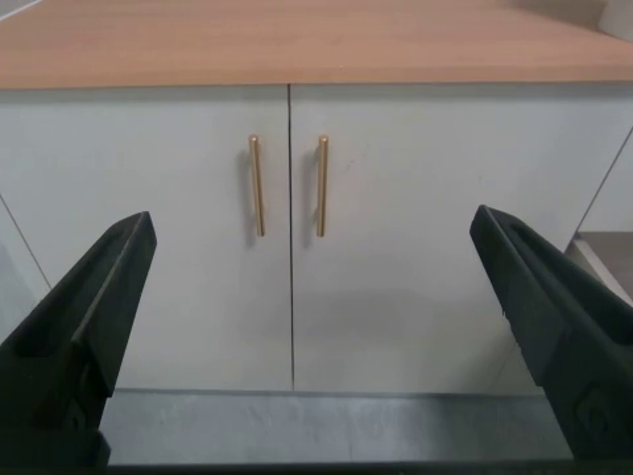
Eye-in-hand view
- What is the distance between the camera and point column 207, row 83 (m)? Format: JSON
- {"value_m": 0.46}
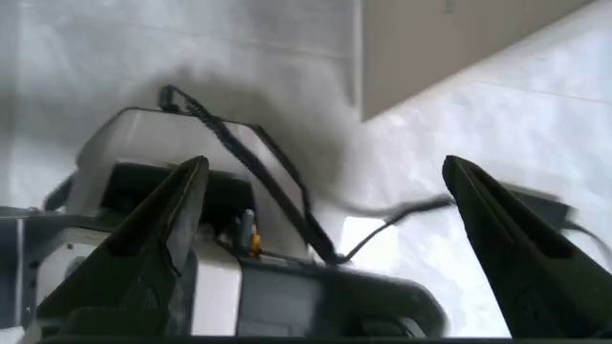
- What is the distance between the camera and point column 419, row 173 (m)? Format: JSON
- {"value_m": 0.74}
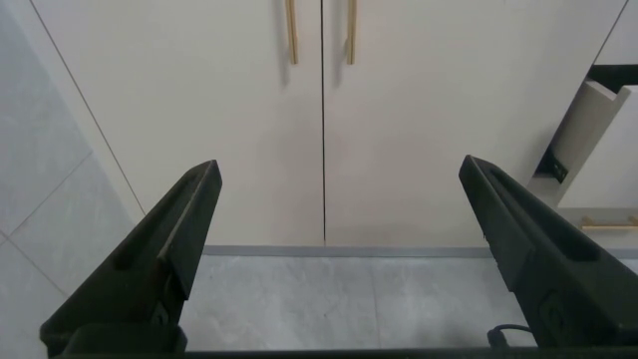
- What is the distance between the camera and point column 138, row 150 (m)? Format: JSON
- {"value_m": 0.59}
